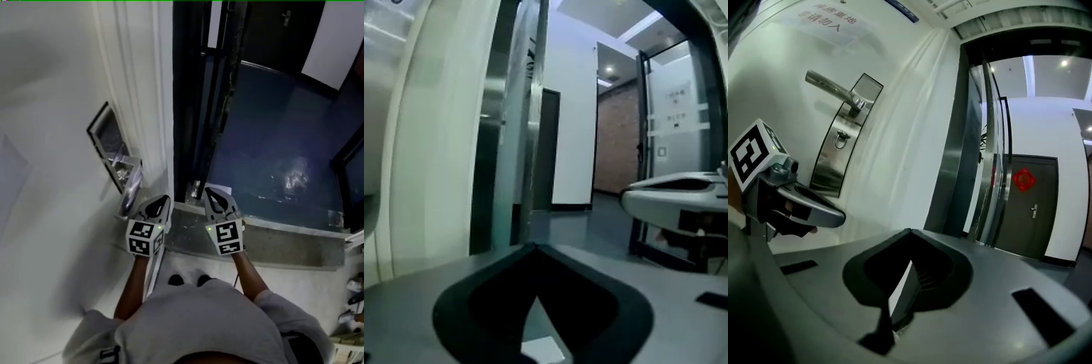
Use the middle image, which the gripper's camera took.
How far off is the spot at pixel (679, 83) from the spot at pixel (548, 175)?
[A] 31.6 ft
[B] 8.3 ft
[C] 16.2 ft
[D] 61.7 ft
B
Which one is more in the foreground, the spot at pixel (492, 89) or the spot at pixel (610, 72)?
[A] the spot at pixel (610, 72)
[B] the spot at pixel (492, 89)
B
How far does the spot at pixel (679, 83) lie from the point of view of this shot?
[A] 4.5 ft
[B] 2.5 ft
A
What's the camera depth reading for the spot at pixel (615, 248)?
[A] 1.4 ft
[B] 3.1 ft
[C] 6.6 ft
C
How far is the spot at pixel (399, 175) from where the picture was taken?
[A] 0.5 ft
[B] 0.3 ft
B
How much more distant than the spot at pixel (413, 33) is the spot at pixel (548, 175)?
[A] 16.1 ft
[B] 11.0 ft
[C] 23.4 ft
B
